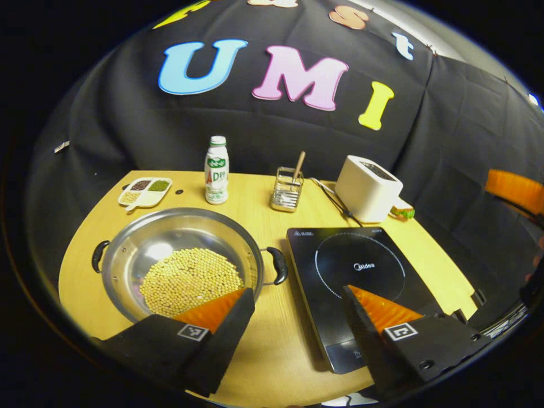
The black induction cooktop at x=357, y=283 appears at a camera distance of 26.0 cm.
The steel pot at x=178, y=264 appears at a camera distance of 30.0 cm.
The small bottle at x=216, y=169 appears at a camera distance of 44.1 cm.
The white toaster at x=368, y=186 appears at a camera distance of 44.8 cm.
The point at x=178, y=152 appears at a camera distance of 65.9 cm.
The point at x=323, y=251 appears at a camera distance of 32.3 cm.
